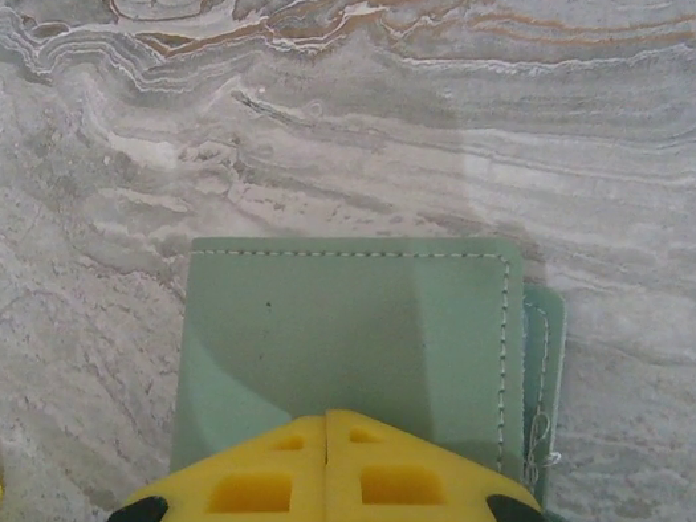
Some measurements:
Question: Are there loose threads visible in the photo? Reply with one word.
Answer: Yes

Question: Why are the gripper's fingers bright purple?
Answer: They're yellow, not purple.

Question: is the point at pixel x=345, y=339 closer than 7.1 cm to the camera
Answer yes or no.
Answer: no

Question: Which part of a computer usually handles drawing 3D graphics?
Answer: The graphics card (GPU)

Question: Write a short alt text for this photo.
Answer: Gripper over a stitched item on a marbled surface

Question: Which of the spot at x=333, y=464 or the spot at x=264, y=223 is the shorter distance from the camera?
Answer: spot at x=333, y=464

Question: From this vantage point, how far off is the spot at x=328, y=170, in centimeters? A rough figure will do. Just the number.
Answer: 11

